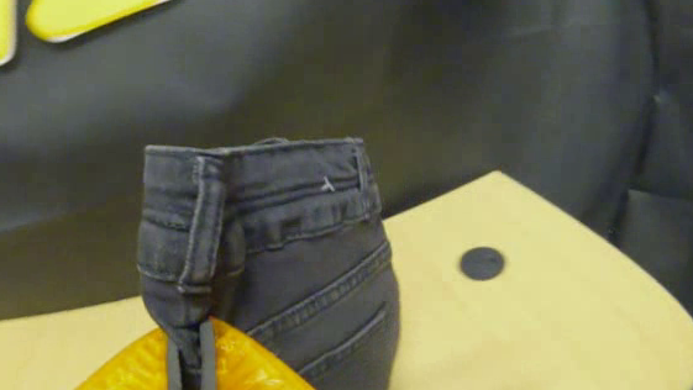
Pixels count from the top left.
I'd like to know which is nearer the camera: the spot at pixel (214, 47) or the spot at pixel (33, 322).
The spot at pixel (214, 47)
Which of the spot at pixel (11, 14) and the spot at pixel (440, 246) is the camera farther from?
The spot at pixel (440, 246)
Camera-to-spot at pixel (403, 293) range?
About 435 millimeters
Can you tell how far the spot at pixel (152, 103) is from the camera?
About 345 millimeters
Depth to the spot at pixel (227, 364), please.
About 107 millimeters
